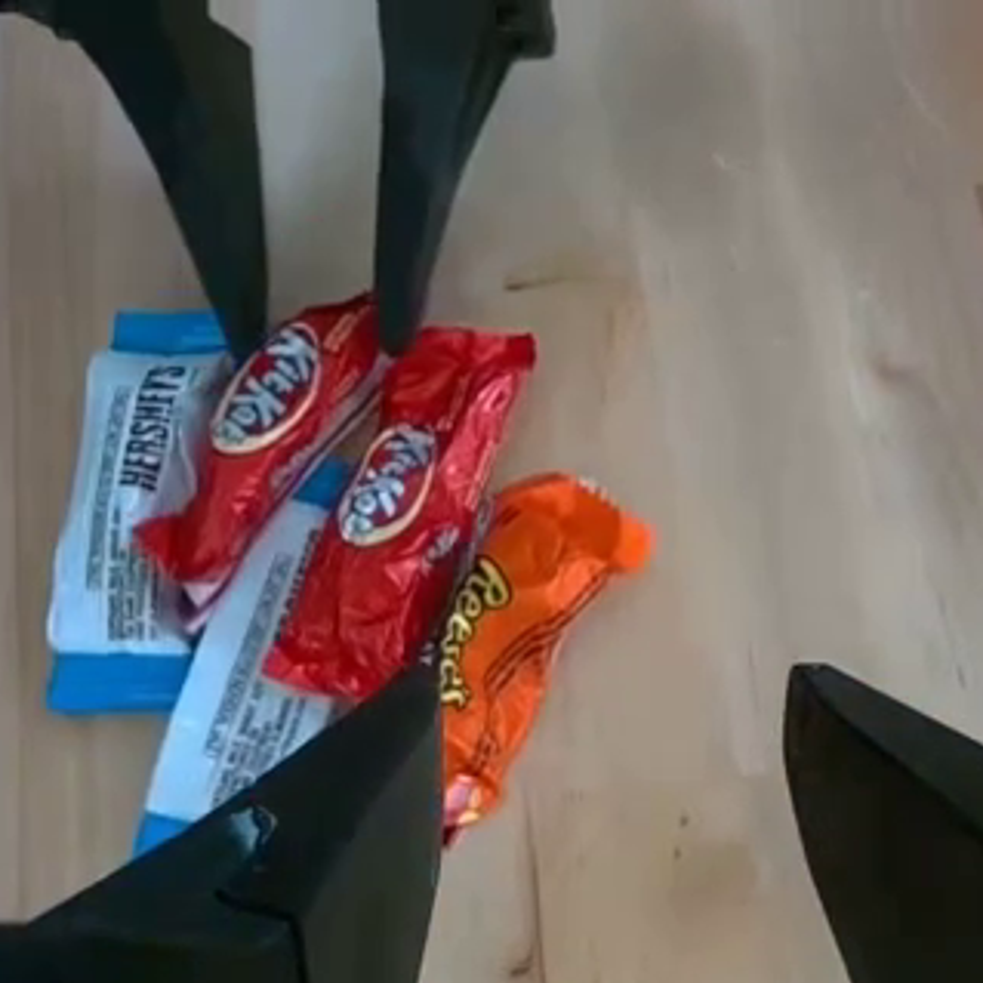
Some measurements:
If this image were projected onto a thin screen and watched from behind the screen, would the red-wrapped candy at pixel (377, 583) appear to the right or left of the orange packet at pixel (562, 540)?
right
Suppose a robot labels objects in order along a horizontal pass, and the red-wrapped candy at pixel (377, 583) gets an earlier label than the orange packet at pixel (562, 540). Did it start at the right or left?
left
